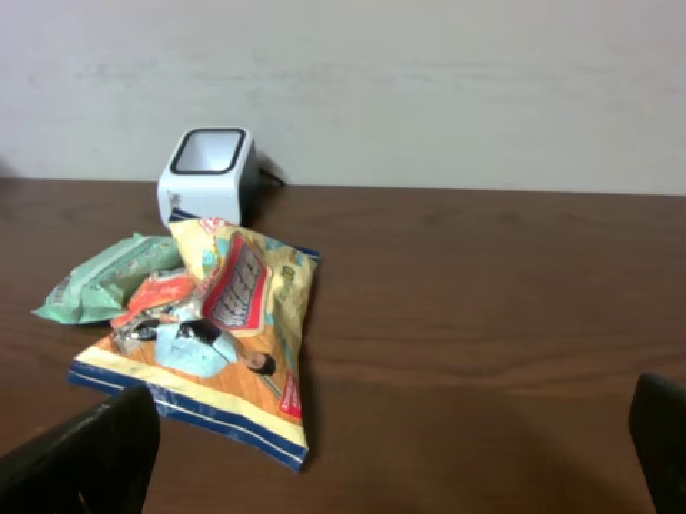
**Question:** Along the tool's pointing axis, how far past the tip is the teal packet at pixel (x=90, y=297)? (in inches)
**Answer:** About 9.1 in.

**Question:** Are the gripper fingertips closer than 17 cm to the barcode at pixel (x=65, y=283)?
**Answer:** No.

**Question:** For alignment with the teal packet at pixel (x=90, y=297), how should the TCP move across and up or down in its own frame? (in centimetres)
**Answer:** 22.5 cm left; 10.3 cm down.

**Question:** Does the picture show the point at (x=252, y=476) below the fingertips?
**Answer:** Yes.

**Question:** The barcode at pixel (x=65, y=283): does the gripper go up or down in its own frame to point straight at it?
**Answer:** Down.

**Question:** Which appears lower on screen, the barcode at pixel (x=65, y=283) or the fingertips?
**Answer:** The fingertips.

